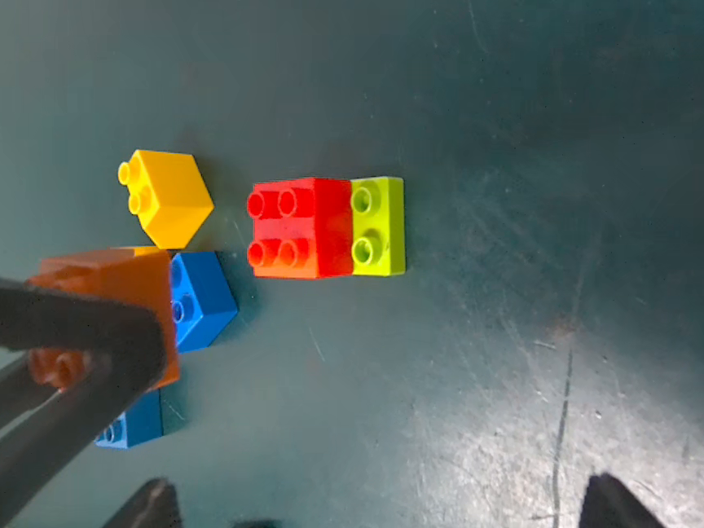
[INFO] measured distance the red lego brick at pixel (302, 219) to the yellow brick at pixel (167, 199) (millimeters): 89
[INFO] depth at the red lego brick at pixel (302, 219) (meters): 0.19
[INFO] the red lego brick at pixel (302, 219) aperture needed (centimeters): 4
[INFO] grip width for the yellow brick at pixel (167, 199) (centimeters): 3
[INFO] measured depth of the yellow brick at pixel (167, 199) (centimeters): 25
